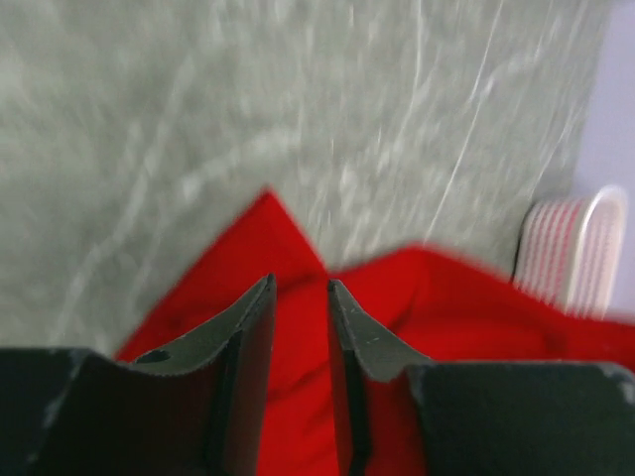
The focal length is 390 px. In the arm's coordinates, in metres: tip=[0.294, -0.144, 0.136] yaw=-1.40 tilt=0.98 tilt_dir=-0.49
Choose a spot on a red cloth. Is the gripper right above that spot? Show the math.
Red cloth: pixel (448, 307)
Where the gripper would land: (173, 243)
Gap right in the image ≈ 0.275 m
Gap up in the image ≈ -0.095 m
Image right, in the arm's axes = (cos(yaw), sin(yaw)) = (cos(-1.40), sin(-1.40)) = (0.170, -0.985)
Image up, in the arm's axes = (-sin(yaw), cos(yaw)) = (0.985, 0.170)
Move = gap right × image right + gap up × image up = 0.275 × (0.170, -0.985) + (-0.095) × (0.985, 0.170) = (-0.047, -0.287) m
New position = tip + move = (0.294, -0.144) + (-0.047, -0.287) = (0.247, -0.431) m
Length of the move = √((-0.047)² + (-0.287)²) = 0.291 m
Lined up (within 0.02 m)? 0.291 ≥ 0.02, so no
